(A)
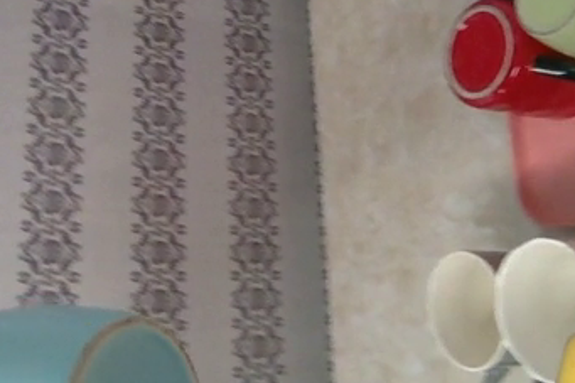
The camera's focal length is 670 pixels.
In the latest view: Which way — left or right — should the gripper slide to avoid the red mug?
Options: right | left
left
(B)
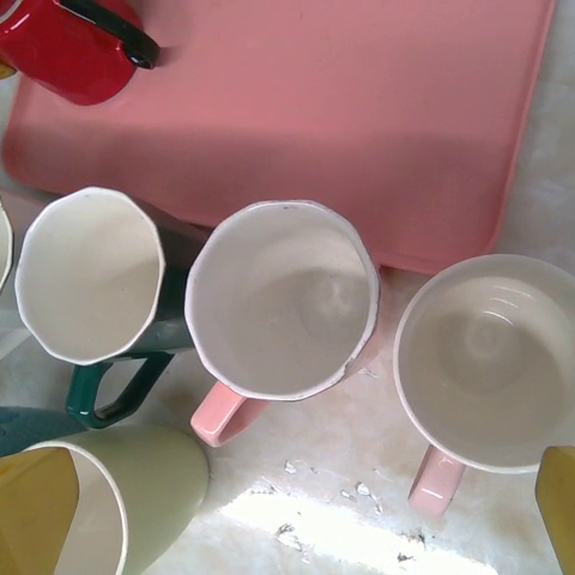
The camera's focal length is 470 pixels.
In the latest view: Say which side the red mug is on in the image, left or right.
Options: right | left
left
